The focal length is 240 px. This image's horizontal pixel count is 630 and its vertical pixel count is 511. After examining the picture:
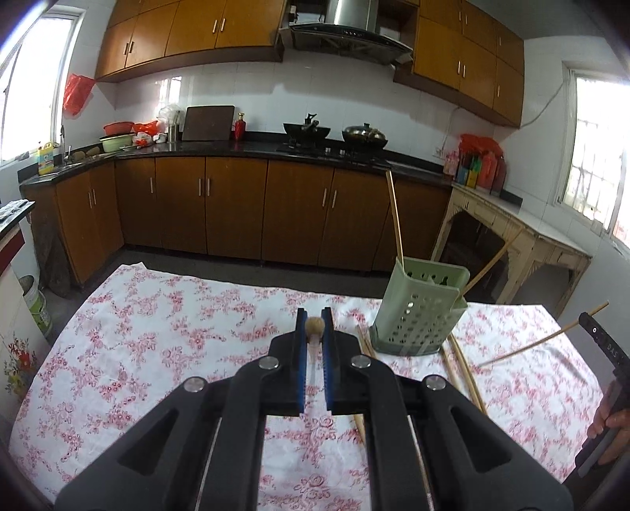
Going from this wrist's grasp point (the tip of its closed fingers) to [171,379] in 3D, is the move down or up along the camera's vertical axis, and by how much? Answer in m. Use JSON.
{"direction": "down", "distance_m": 0.124}

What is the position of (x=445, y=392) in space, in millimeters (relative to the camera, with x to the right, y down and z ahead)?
(39, 41, 56)

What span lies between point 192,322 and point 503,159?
2325mm

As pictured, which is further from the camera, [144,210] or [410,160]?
[410,160]

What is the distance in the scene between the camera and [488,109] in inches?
49.23

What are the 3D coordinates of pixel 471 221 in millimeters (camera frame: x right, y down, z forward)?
(1114, -249, 1440)

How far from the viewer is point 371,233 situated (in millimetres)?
1503

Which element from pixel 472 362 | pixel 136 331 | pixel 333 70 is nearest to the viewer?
pixel 136 331

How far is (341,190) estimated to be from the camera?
1.352 metres

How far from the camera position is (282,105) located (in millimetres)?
1558

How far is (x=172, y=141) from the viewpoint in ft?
5.025

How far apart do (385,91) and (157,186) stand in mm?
1791

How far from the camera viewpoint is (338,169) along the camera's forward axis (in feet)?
4.234

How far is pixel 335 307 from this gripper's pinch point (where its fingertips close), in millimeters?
304

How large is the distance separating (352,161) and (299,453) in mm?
1386

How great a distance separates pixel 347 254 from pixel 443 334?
4.116 feet

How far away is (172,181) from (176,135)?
2.065 feet

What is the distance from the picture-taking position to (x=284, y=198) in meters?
1.367

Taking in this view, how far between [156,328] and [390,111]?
6.504 ft

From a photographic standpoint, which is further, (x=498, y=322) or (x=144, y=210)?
(x=144, y=210)

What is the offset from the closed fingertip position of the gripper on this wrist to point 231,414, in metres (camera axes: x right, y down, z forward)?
(-0.021, 0.006, -0.081)

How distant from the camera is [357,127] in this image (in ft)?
4.564

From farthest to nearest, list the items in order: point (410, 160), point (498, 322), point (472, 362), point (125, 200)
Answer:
point (410, 160)
point (125, 200)
point (498, 322)
point (472, 362)

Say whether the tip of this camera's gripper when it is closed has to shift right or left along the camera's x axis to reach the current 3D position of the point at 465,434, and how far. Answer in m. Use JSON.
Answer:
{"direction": "right", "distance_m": 0.041}

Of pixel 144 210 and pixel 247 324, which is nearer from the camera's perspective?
pixel 247 324

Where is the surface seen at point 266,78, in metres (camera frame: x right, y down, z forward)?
(-0.362, -1.348, 1.442)

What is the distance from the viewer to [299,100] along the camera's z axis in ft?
5.065
